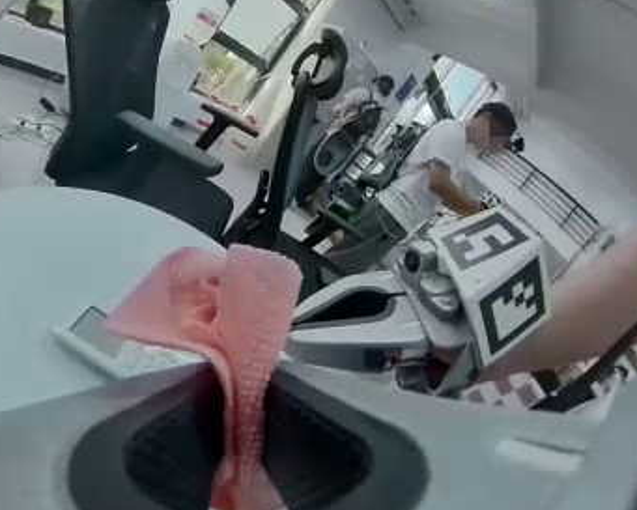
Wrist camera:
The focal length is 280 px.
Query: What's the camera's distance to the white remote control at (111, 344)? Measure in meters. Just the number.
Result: 0.185
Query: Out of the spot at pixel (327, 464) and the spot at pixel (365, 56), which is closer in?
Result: spot at pixel (327, 464)
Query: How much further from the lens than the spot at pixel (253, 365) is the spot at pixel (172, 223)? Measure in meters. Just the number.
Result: 0.286
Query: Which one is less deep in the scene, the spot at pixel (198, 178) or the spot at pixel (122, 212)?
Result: spot at pixel (122, 212)
